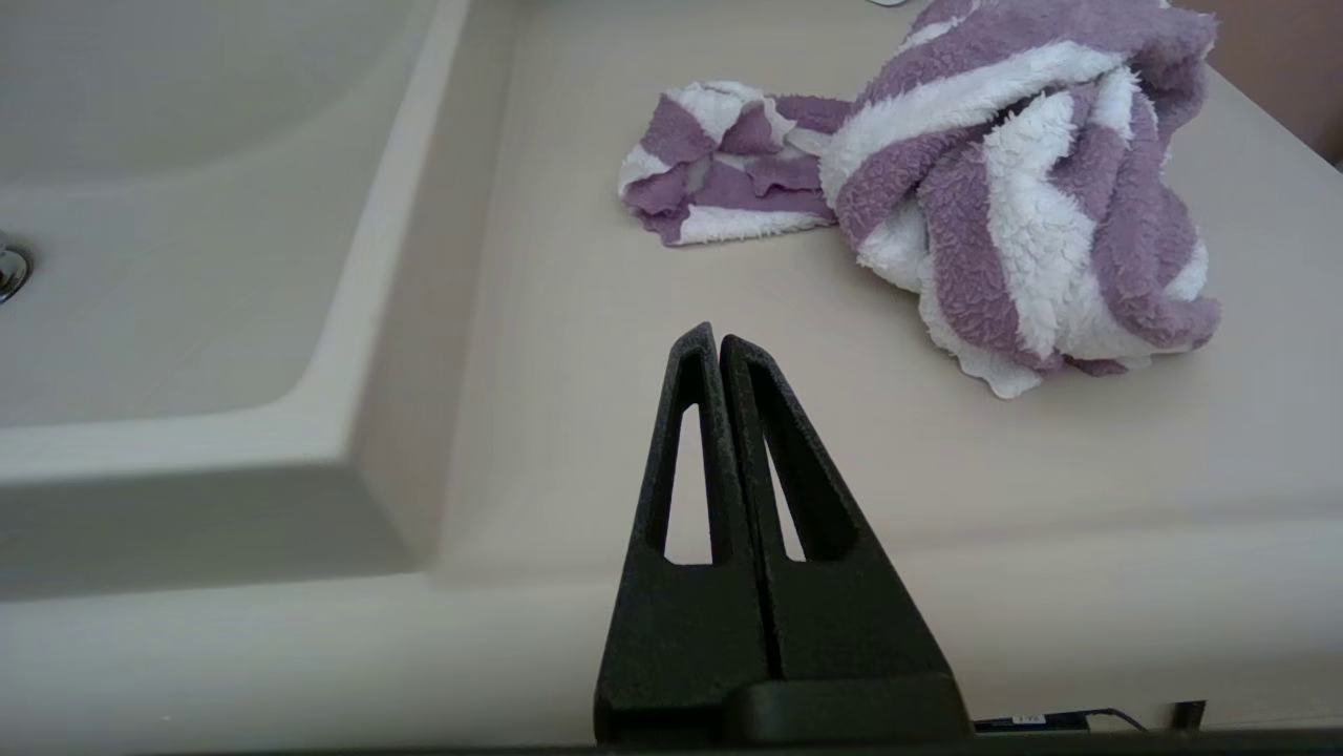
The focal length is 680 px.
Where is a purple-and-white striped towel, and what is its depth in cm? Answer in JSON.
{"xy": [981, 171], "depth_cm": 20.0}
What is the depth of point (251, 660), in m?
0.18
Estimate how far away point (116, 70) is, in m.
0.36
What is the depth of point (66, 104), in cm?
37.2
